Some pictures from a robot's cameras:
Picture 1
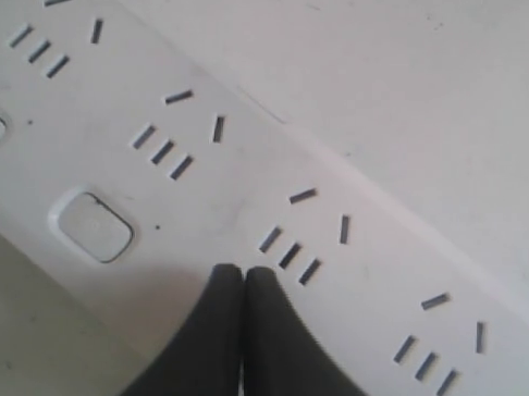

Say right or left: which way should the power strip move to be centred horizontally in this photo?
Right.
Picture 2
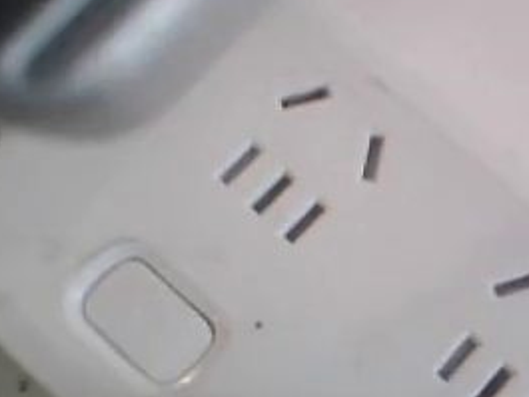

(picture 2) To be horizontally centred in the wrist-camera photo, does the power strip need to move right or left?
Left.
